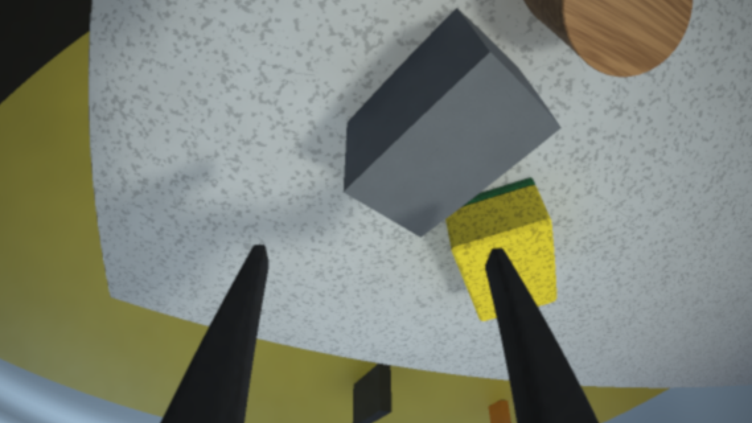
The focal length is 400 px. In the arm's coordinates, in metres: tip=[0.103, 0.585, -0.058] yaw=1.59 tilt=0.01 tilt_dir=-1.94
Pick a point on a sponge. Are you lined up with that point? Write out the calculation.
Sponge: pixel (509, 229)
Where the gripper would land: (377, 191)
Offset right in the image ≈ 0.073 m
Offset up in the image ≈ -0.039 m
Image right, in the arm's axes = (cos(yaw), sin(yaw)) = (cos(1.59), sin(1.59)) = (-0.019, 1.000)
Image up, in the arm's axes = (-sin(yaw), cos(yaw)) = (-1.000, -0.019)
Move = offset right · image right + offset up · image up = 0.073 · (-0.019, 1.000) + (-0.039) · (-1.000, -0.019) = (0.038, 0.074) m
Target = tip + move = (0.103, 0.585) + (0.038, 0.074) = (0.141, 0.659) m
Distance to move = √(0.038² + 0.074²) = 0.083 m
Lined up (within 0.02 m)? 0.083 ≥ 0.02, so no
